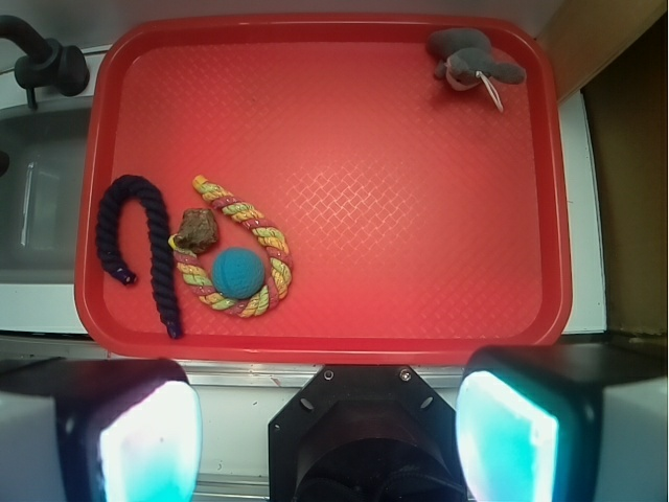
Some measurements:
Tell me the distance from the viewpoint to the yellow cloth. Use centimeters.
No yellow cloth in view
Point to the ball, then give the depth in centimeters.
238,270, 26.7 cm
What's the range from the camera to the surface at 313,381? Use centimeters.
27.1 cm
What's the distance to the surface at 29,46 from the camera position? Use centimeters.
26.4 cm
